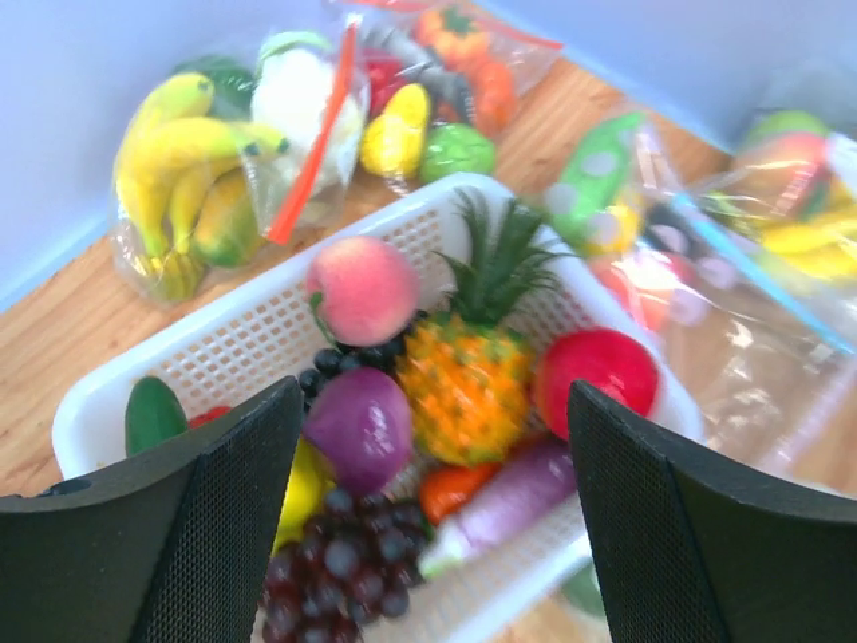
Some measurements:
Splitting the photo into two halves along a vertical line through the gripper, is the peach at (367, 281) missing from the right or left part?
right
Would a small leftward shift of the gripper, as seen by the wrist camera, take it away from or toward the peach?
toward
